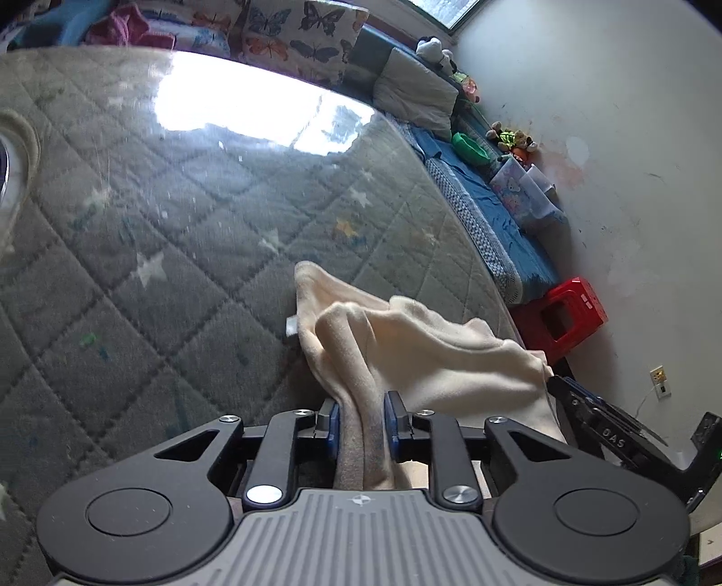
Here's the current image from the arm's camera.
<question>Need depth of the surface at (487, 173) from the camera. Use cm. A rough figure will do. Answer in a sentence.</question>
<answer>In camera coordinates, the surface at (487, 173) has a depth of 184 cm.</answer>
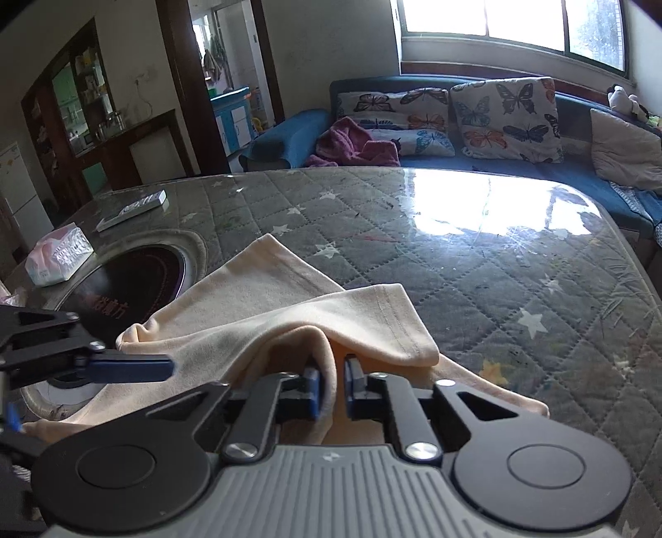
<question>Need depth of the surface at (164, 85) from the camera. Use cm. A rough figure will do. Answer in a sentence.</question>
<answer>In camera coordinates, the surface at (164, 85) has a depth of 181 cm.</answer>
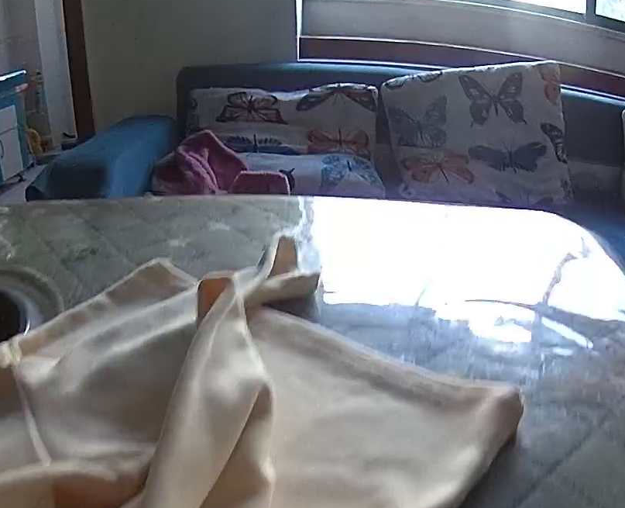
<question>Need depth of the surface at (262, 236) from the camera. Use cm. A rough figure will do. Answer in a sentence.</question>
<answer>In camera coordinates, the surface at (262, 236) has a depth of 51 cm.</answer>
